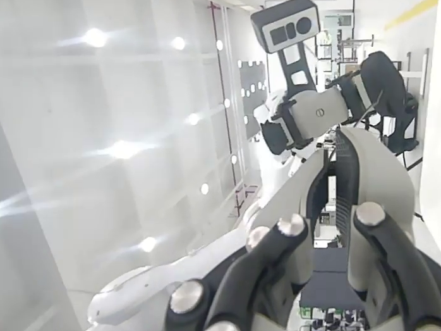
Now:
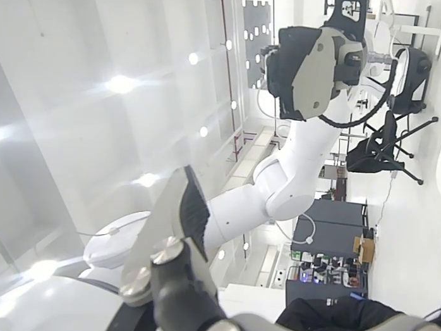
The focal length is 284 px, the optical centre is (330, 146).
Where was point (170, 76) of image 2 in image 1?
[170, 137]
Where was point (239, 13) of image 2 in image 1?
[235, 74]
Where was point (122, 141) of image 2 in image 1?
[122, 205]
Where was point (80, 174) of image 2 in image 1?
[79, 244]
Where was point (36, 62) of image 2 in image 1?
[42, 136]
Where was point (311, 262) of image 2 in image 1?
[322, 319]
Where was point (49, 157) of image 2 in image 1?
[49, 229]
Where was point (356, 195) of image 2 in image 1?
hidden
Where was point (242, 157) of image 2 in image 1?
[244, 211]
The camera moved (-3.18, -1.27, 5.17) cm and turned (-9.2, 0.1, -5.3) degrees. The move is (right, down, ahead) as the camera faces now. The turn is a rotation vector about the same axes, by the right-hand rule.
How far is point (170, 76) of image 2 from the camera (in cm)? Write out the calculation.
Match in image 1: (170, 137)
Lens distortion: small
Corrected for the turn = (170, 137) rotated by (9.2, -0.1, 5.3) degrees = (169, 75)
Shift in x = 169 - 170 = -1 px, too small to triangulate
Estimated depth ≈ 488.3 cm
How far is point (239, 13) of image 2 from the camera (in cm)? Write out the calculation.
Match in image 1: (235, 74)
Lens distortion: small
Corrected for the turn = (235, 74) rotated by (9.2, -0.1, 5.3) degrees = (238, 14)
Shift in x = 238 - 239 = -1 px, too small to triangulate
Estimated depth ≈ 633.2 cm
